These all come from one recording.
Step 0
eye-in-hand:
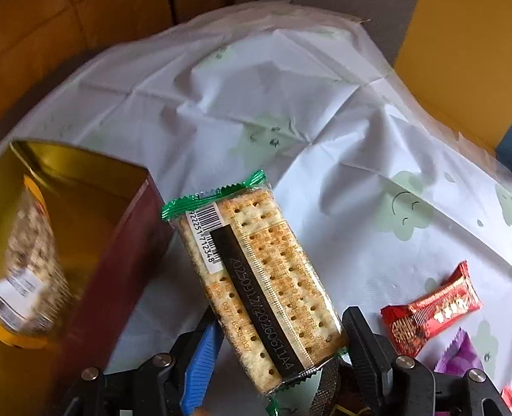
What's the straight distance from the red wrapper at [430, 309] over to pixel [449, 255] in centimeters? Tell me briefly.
Just about 5.7 centimeters.
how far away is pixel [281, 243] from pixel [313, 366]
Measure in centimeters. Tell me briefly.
Straight line: 5.4 centimeters.
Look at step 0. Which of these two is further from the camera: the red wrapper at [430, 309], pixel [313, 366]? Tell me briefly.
The red wrapper at [430, 309].
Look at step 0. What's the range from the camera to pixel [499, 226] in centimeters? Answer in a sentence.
It's roughly 15.6 centimeters from the lens.
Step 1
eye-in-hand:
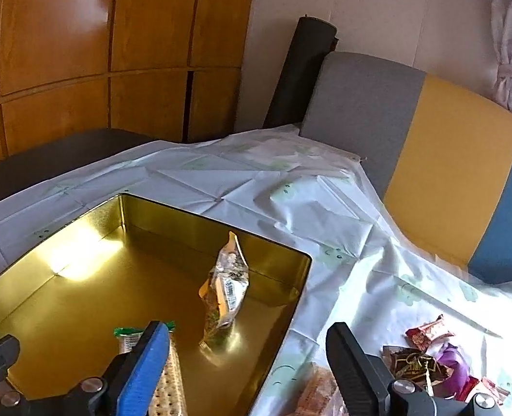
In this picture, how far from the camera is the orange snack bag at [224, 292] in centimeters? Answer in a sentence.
The camera is 23.3 centimeters from the orange snack bag at [224, 292].
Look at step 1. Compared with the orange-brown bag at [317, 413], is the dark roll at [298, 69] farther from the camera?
Yes.
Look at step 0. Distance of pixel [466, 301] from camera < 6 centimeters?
No.
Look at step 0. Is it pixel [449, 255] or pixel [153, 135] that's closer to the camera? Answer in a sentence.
Pixel [449, 255] is closest.
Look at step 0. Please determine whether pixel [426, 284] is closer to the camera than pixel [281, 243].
No.
